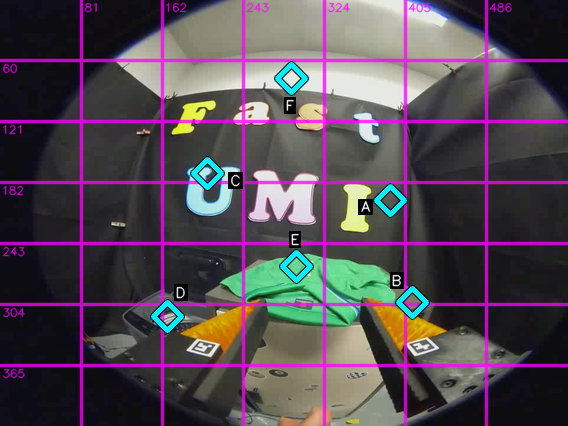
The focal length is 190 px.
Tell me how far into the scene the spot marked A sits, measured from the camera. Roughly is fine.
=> 1027 mm
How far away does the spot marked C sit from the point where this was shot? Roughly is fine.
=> 1036 mm
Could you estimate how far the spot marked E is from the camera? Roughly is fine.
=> 442 mm
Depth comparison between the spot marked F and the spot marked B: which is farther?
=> the spot marked F
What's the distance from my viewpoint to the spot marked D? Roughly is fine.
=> 535 mm
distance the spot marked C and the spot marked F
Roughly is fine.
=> 979 mm
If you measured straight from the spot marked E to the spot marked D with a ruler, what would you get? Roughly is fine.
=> 588 mm
